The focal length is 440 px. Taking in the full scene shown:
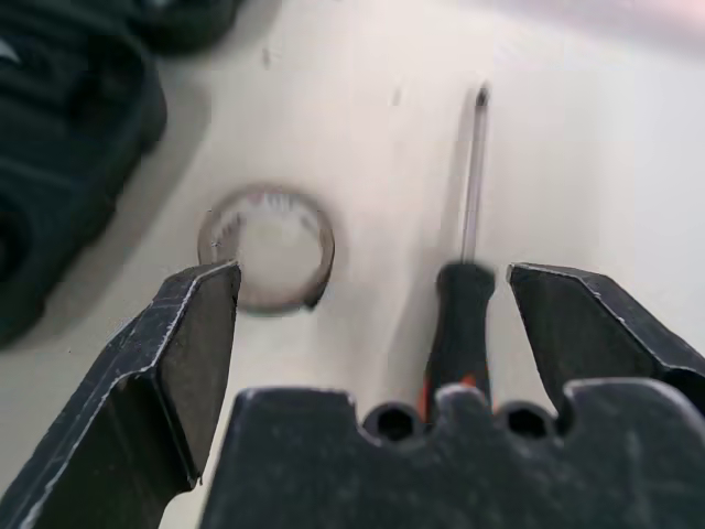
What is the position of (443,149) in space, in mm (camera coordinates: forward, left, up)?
(185, -41, 49)

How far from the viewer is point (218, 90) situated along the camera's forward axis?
18.6 centimetres

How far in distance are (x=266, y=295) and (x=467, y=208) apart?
87mm

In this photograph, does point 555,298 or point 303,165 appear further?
point 303,165

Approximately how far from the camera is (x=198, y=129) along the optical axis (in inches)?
6.99

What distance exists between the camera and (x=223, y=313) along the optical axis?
0.09m

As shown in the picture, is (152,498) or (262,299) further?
(262,299)

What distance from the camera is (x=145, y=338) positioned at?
0.06m

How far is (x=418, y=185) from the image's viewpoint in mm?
178

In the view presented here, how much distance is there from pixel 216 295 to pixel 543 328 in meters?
0.07

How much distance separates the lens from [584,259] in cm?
16.9

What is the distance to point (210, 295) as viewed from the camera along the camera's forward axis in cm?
8.2

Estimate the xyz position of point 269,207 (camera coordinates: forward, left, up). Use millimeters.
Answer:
(167, 29, 21)

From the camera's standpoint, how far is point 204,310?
7.6 cm

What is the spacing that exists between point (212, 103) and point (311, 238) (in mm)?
75

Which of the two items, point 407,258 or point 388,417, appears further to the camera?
point 407,258

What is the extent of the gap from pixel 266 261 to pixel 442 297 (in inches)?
2.54

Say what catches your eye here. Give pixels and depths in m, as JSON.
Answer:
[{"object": "small tape roll", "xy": [269, 246], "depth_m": 0.160}, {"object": "black-and-orange screwdriver", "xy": [463, 282], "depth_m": 0.157}]
